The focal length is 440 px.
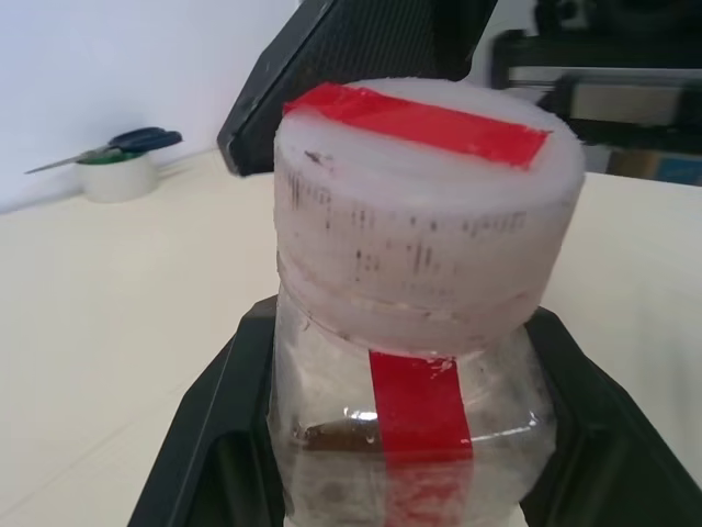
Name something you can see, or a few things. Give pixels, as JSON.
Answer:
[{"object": "small clear plastic bottle", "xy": [411, 417]}]

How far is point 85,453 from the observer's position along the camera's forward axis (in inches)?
8.40

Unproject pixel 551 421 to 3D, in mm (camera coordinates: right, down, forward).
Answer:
(29, 22, 61)

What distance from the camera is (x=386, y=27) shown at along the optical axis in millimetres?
71

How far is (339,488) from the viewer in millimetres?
61

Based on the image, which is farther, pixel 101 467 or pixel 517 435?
pixel 101 467

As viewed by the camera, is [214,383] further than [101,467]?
No

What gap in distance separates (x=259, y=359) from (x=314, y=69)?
46 mm

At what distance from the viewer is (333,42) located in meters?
0.066

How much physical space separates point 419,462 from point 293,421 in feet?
0.058

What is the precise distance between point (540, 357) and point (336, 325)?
3.3 centimetres

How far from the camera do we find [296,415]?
0.196ft

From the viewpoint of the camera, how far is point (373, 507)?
63 mm

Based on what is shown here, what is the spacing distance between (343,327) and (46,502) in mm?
211

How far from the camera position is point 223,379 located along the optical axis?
0.066 meters

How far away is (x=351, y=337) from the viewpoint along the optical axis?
61mm

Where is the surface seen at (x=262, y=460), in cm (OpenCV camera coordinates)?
(-1.2, 2.7, 6.0)

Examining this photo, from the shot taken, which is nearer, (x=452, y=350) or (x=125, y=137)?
(x=452, y=350)
